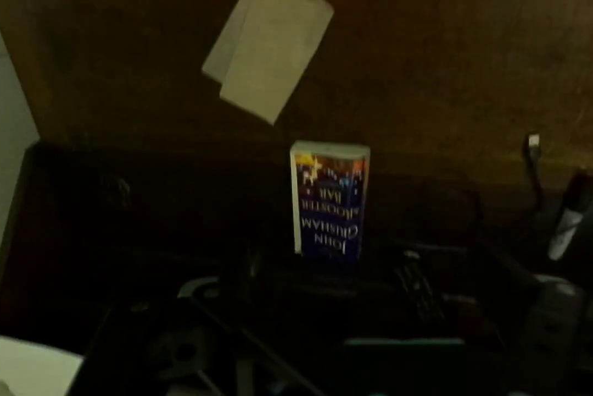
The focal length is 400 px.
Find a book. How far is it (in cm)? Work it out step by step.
Pixel: (329, 164)
Opposite edges: (292, 199), (364, 204)
Apparent span = sqrt((364 - 292)**2 + (204 - 199)**2) = 72 px
True span ~ 10.4 cm
Distance = focal length * true span / apparent span = 400 * 10.4 / 72 = 57.8 cm
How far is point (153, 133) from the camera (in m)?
0.64
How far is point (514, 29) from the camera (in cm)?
44.2
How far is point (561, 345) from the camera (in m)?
0.09
